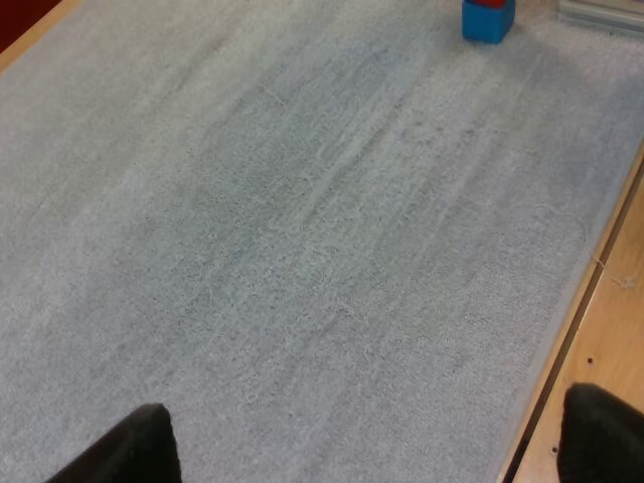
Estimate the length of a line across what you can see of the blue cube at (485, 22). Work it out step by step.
True span ≈ 4.9 cm
Opposite edges: (462, 22), (512, 22)
Apparent span = 512 − 462 = 50 px
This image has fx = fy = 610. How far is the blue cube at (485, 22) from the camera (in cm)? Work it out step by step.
Distance = focal length × true span ÷ apparent span = 610 × 4.9 ÷ 50 = 59.8 cm
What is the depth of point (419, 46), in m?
0.622
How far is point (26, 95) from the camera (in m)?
0.678
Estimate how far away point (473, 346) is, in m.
0.436
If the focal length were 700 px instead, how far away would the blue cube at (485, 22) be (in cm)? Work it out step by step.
Distance = focal length × true span ÷ apparent span = 700 × 4.9 ÷ 50 = 68.6 cm
